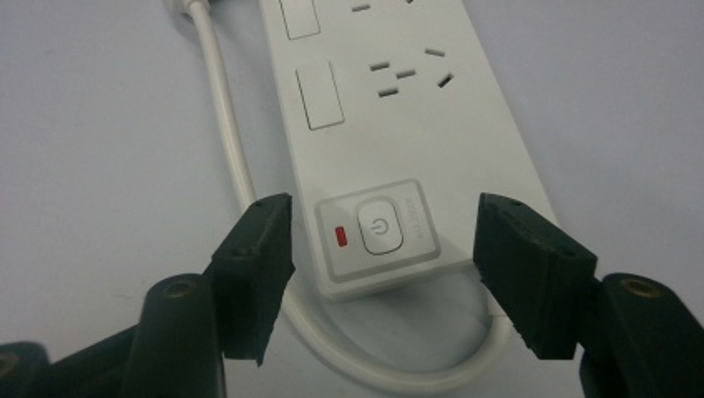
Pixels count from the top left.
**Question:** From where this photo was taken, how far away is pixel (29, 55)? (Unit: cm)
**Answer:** 19.0

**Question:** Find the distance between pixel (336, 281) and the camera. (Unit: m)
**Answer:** 0.119

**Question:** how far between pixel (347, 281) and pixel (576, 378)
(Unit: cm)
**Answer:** 8.9

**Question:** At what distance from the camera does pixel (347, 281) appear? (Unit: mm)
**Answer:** 119

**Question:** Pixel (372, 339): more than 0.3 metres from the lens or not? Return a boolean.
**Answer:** false

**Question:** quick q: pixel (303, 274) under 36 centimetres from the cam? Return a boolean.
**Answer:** true

